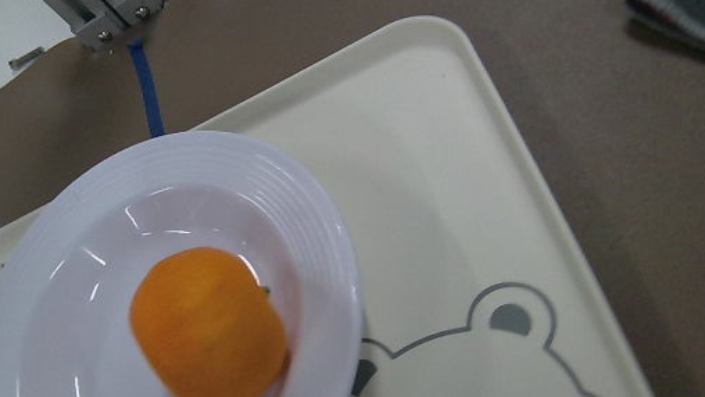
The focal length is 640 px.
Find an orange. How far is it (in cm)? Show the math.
Location: (207, 326)
Edge pixels: (148, 360), (269, 299)
Size in pixels = √((269 − 148)² + (360 − 299)²) = 136 px
True size ≈ 5.3 cm
Depth = focal length × true size ÷ size in pixels = 640 × 5.3 ÷ 136 = 24.9 cm
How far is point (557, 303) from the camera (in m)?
0.26
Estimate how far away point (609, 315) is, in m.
0.25
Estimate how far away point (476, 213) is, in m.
0.29
